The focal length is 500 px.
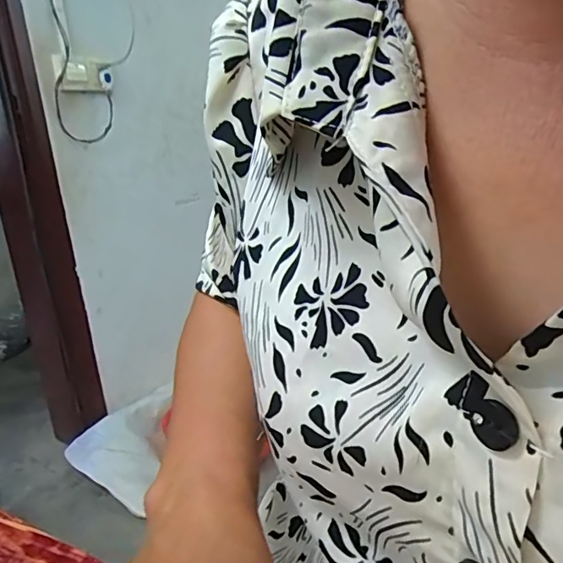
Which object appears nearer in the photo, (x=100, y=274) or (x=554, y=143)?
(x=554, y=143)

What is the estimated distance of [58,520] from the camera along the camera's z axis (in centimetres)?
132.1

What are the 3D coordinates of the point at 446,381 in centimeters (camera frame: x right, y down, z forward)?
(4.5, 2.8, 13.8)

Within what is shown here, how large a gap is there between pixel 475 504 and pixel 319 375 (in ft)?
0.219

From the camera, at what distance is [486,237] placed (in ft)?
0.436

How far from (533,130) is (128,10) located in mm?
1515

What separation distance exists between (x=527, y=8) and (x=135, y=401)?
5.601 ft

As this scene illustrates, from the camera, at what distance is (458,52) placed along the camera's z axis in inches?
5.41

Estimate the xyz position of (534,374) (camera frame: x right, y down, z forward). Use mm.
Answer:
(61, 23, 121)

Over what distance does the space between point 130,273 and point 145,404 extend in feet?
1.439

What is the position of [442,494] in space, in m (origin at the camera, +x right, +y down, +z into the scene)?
(0.045, 0.059, 0.139)

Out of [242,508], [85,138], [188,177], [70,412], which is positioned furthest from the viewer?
[188,177]

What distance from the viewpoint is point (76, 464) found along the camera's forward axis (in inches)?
57.20

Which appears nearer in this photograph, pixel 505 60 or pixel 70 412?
pixel 505 60

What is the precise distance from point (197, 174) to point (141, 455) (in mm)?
1018

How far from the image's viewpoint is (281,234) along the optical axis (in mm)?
210

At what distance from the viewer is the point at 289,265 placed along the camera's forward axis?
0.202m

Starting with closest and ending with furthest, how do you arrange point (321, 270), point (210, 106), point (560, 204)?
point (560, 204) → point (321, 270) → point (210, 106)

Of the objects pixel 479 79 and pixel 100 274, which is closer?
pixel 479 79

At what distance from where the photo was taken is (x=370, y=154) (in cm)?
13.2

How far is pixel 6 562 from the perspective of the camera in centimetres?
29.5

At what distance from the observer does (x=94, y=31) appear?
136.2 cm

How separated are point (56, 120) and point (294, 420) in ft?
4.778
